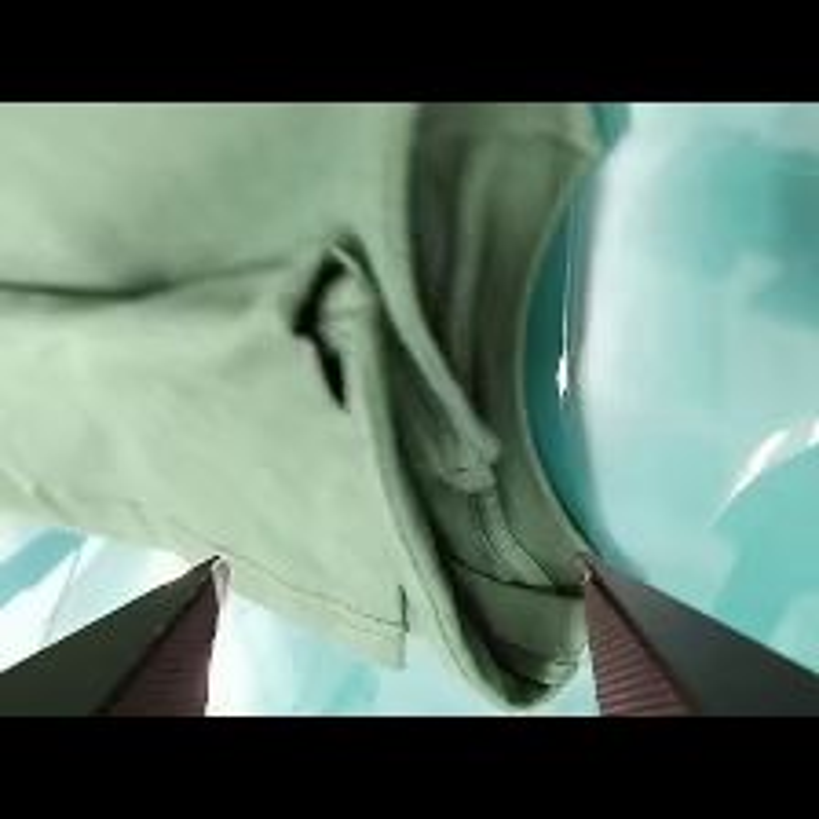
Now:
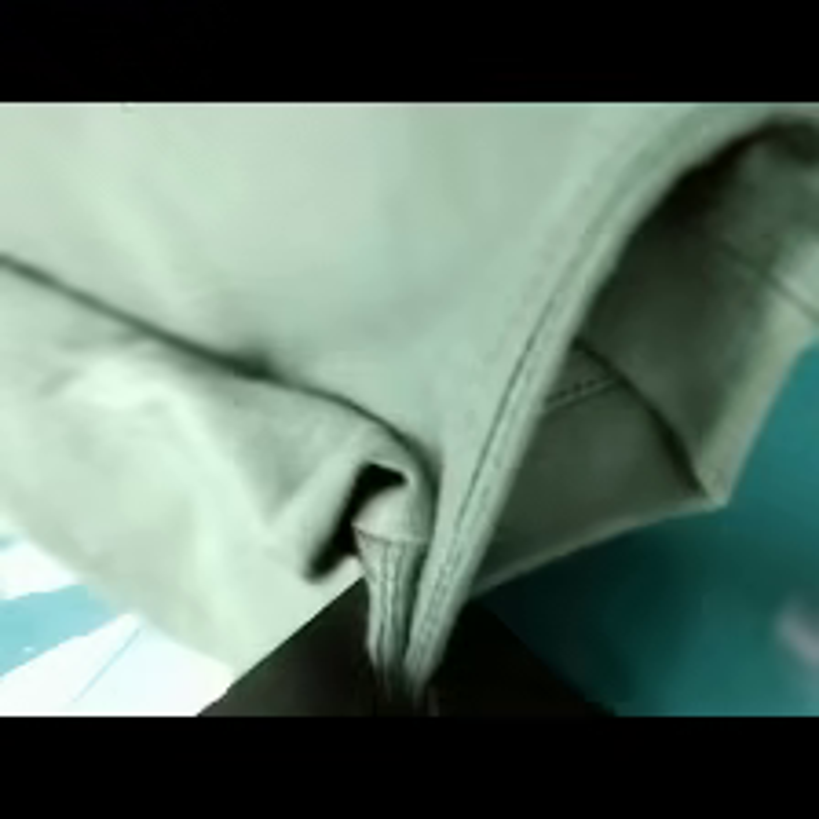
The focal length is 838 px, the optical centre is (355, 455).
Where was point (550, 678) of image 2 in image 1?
on the gripper
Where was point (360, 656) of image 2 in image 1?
on the gripper
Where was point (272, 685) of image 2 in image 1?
on the gripper
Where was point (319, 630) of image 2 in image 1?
on the gripper
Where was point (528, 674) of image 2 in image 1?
on the gripper
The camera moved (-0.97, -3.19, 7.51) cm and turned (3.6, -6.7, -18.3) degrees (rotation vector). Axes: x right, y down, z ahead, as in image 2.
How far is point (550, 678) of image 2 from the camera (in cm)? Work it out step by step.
Same point in image 1: it moves with the camera, so can't triangulate
Estimated depth ≈ 11.5 cm
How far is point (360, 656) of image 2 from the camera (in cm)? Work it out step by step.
Same point in image 1: it moves with the camera, so can't triangulate
Estimated depth ≈ 12.1 cm
